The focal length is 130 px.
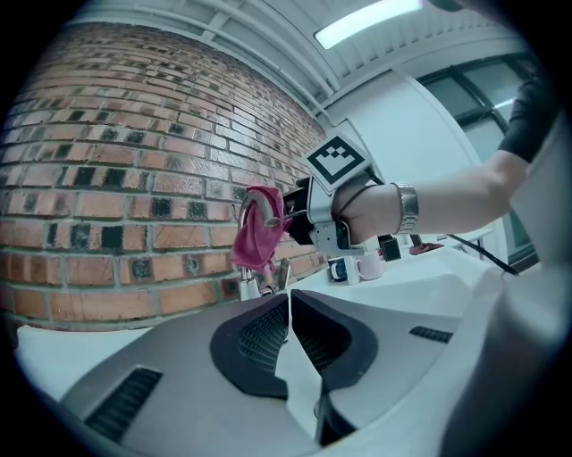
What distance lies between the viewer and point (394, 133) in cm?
105.2

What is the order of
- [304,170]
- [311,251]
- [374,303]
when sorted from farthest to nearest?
[304,170] > [311,251] > [374,303]

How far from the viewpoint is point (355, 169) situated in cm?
13.6

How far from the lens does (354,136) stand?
1357mm

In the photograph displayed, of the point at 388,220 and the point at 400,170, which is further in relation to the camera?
the point at 400,170

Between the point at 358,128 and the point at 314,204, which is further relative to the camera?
the point at 358,128

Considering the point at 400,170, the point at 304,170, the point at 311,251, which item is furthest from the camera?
the point at 400,170

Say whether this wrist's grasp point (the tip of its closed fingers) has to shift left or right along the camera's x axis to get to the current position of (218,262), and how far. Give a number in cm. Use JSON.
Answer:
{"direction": "left", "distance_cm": 16.7}

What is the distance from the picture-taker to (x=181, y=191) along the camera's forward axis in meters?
0.26

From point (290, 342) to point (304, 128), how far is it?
4.366 ft

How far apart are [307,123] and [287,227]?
1401 mm

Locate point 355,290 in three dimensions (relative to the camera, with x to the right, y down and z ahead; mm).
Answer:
(220, 212, 388)

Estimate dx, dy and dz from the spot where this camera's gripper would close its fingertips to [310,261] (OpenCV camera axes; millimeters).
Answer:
(85, 91, 423)

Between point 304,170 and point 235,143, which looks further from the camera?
point 304,170

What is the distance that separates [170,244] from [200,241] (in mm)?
65

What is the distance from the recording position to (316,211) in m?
0.15

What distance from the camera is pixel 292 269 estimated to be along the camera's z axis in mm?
448

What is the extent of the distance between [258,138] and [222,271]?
0.54 meters

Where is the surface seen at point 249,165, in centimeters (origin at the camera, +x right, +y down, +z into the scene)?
(-13.3, -21.1, 43.7)

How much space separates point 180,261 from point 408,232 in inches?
15.07

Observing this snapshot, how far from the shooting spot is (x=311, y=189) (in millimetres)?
158

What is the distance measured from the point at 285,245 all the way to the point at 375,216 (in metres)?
0.34

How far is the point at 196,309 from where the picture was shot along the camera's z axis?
217 millimetres

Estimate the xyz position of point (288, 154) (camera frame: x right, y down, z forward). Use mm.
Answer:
(2, -370, 650)

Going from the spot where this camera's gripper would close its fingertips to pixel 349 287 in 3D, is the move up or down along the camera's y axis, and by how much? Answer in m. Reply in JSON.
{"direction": "down", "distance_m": 0.160}

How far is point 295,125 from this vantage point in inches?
34.60

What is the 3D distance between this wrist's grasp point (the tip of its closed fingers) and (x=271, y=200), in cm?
11.2
